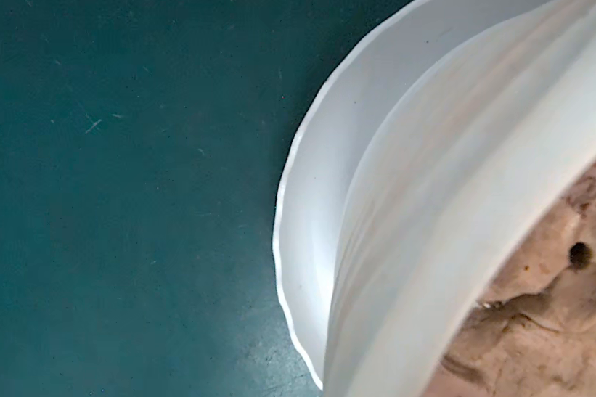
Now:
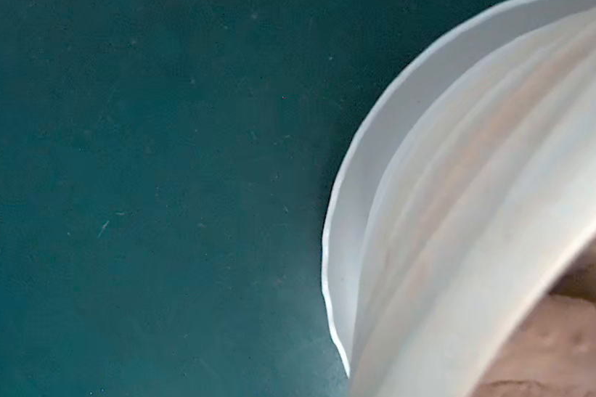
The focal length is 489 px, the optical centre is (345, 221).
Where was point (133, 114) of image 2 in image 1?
[158, 13]
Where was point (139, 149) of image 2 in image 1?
[153, 53]
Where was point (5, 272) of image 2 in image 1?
out of view
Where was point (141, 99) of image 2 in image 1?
[170, 0]
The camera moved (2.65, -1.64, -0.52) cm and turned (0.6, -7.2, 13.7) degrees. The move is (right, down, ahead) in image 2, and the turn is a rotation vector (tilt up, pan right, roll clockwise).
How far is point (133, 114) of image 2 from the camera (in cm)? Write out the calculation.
Same point in image 1: (158, 13)
Lens distortion: small, but non-square pixels can throw off triangulation
Depth ≈ 22.4 cm
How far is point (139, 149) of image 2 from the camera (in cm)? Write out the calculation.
Same point in image 1: (153, 53)
Lens distortion: small, but non-square pixels can throw off triangulation
Depth ≈ 22.8 cm
